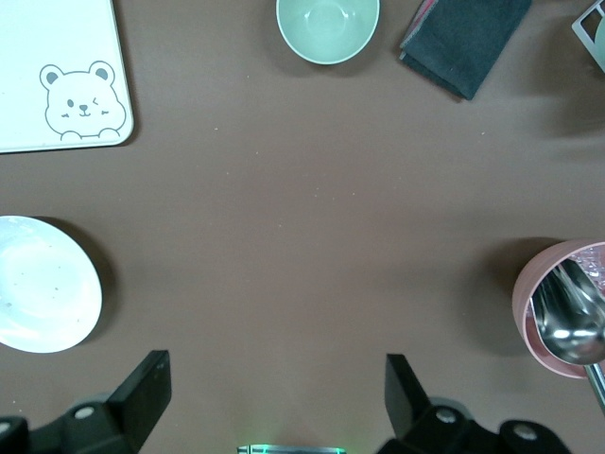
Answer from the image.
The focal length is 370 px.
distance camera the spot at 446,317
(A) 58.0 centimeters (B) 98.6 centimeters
(A)
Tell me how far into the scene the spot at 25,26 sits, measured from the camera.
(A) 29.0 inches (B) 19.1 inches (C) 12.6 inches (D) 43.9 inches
(B)
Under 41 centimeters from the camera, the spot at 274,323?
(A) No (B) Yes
(A)
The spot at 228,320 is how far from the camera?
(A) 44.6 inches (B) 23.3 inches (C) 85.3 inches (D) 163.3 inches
(B)
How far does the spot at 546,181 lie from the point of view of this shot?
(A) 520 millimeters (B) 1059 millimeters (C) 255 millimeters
(A)
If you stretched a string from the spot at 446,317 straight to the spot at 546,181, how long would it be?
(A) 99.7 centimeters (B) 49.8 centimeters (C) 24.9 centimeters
(C)
